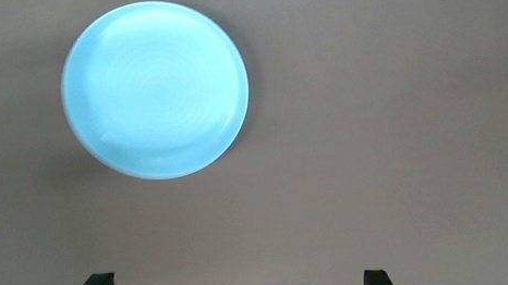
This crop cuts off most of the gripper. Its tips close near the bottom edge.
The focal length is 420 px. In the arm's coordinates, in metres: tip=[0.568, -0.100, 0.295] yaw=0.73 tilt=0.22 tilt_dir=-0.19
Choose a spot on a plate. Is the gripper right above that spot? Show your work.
Plate: at (154, 77)
Going straight down, the gripper lands at: (215, 99)
Gap right in the picture ~ -0.063 m
Gap up in the picture ~ 0.026 m
Picture right, in the arm's axes = (cos(yaw), sin(yaw)) = (cos(0.73), sin(0.73)) = (0.745, 0.667)
Picture up, in the arm's axes = (-sin(yaw), cos(yaw)) = (-0.667, 0.745)
Move = gap right * picture right + gap up * picture up = -0.063 * (0.745, 0.667) + 0.026 * (-0.667, 0.745) = (-0.064, -0.023) m
New position = tip + move = (0.568, -0.100) + (-0.064, -0.023) = (0.504, -0.123) m
Distance to move = sqrt((-0.064)**2 + (-0.023)**2) = 0.068 m
Lined up (within 0.02 m)? 0.068 >= 0.02, so no
